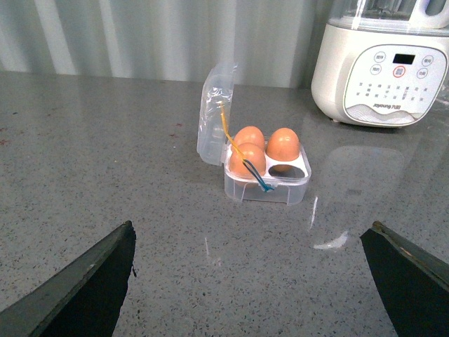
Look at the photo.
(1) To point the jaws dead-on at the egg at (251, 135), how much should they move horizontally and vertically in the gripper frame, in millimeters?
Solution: 25 mm to the right and 63 mm down
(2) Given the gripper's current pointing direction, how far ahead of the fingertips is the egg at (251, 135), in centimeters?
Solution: 24.5 cm
